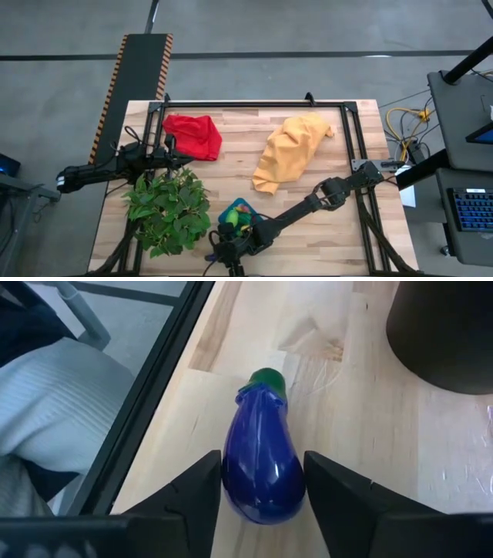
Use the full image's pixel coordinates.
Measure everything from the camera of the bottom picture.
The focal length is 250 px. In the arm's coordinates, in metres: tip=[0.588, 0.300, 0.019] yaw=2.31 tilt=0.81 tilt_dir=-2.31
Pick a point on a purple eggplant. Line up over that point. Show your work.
Purple eggplant: at (262, 469)
Going straight down, the gripper lands at: (268, 460)
Offset right in the image ≈ -0.002 m
Offset up in the image ≈ -0.007 m
Image right, in the arm's axes = (cos(yaw), sin(yaw)) = (cos(2.31), sin(2.31)) = (-0.674, 0.739)
Image up, in the arm's axes = (-sin(yaw), cos(yaw)) = (-0.739, -0.674)
Move = offset right × image right + offset up × image up = -0.002 × (-0.674, 0.739) + (-0.007) × (-0.739, -0.674) = (0.007, 0.003) m
Target = tip + move = (0.588, 0.300) + (0.007, 0.003) = (0.595, 0.303) m
Length of the move = √(0.007² + 0.003²) = 0.008 m
Lined up before the move (within 0.02 m)? 0.008 < 0.02, so yes
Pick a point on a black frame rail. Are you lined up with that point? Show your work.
Black frame rail: at (154, 396)
Going straight down, the gripper lands at: (268, 460)
Offset right in the image ≈ -0.064 m
Offset up in the image ≈ 0.044 m
Image right, in the arm's axes = (cos(yaw), sin(yaw)) = (cos(2.31), sin(2.31)) = (-0.674, 0.739)
Image up, in the arm's axes = (-sin(yaw), cos(yaw)) = (-0.739, -0.674)
Move = offset right × image right + offset up × image up = -0.064 × (-0.674, 0.739) + 0.044 × (-0.739, -0.674) = (0.011, -0.077) m
Target = tip + move = (0.588, 0.300) + (0.011, -0.077) = (0.599, 0.223) m
Length of the move = √(0.011² + (-0.077)²) = 0.078 m
Lined up (within 0.02 m)? 0.078 ≥ 0.02, so no
